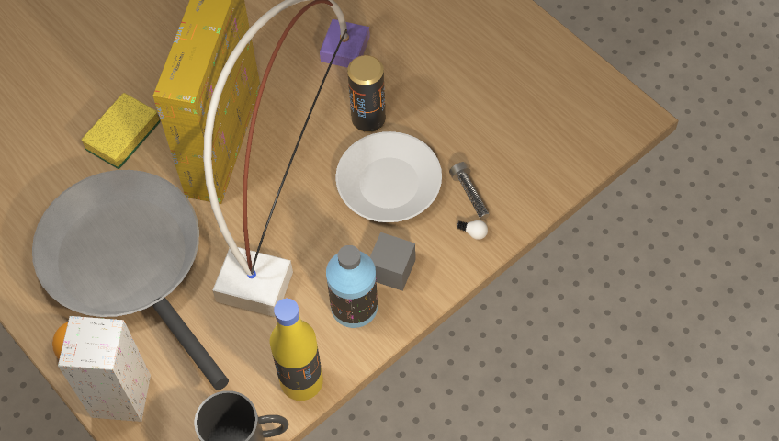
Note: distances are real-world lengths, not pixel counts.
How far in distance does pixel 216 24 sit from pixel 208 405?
51.4cm

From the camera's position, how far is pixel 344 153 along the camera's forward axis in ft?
6.205

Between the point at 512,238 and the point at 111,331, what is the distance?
602 mm

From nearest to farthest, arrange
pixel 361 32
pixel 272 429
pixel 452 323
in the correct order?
pixel 272 429 → pixel 361 32 → pixel 452 323

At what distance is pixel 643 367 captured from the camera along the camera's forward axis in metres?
2.594

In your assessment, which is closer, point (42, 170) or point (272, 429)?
point (272, 429)

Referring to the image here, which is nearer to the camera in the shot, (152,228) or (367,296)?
(367,296)

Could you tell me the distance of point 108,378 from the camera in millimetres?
1578

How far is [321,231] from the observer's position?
1.853 metres

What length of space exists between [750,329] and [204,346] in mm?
1335

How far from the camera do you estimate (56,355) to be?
67.89 inches

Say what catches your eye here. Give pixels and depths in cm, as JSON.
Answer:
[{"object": "pan", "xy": [121, 252], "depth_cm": 183.8}, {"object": "can", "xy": [366, 93], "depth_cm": 184.1}]

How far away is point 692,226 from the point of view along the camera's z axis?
9.031ft

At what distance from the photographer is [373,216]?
1842 mm

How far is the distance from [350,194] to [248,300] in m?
0.232

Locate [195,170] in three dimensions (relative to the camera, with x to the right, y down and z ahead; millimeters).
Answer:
(-280, -72, 1806)

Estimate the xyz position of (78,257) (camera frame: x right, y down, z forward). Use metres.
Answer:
(-0.455, 0.054, 1.835)

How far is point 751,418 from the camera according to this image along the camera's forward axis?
8.315ft
